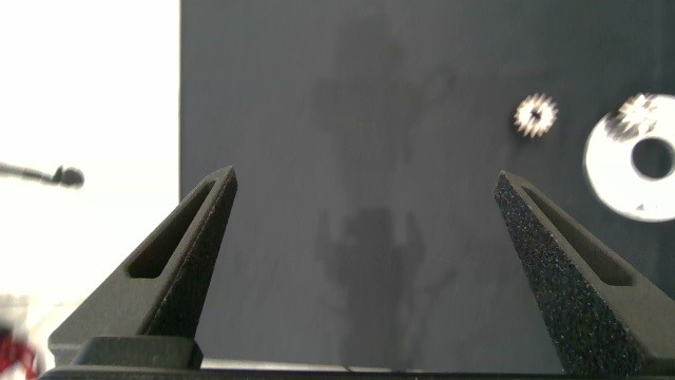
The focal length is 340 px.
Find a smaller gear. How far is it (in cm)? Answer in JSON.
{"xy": [535, 112], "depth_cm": 38.8}
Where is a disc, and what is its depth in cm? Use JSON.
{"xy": [612, 168], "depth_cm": 39.2}
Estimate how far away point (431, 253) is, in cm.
41.9
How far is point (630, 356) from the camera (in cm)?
6.6
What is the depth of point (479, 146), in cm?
41.5
